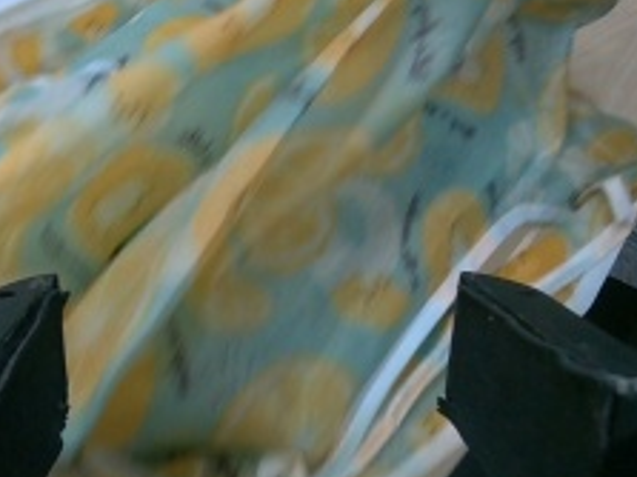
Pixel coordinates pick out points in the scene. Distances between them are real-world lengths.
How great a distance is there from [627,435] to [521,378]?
0.015m

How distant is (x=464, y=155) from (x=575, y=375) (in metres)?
0.174

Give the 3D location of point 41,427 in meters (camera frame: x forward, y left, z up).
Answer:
(0.081, 0.039, -0.027)

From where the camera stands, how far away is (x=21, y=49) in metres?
0.254

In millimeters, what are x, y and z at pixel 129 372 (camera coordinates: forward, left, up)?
(149, 47, -34)

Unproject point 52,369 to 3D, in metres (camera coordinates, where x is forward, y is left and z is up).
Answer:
(0.086, 0.039, -0.019)

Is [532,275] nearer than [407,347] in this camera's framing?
No

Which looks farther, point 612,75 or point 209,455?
point 612,75

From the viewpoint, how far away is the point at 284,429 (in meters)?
0.171

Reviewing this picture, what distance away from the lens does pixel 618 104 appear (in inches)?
14.43

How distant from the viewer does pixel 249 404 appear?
6.66 inches

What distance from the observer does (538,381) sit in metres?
0.080

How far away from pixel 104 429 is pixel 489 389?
10.2 centimetres

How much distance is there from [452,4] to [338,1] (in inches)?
1.55

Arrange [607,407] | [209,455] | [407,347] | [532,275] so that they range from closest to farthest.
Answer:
[607,407] < [209,455] < [407,347] < [532,275]

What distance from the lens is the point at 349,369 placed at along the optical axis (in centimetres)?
18.9

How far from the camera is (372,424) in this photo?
18.7 cm

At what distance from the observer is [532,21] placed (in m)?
0.267

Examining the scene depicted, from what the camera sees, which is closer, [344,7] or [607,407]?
[607,407]

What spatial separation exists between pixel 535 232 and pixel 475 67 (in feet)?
0.216

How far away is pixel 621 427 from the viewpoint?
0.232 ft

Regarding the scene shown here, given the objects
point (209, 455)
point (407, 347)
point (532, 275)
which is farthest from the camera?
point (532, 275)

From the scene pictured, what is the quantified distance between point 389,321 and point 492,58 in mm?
116
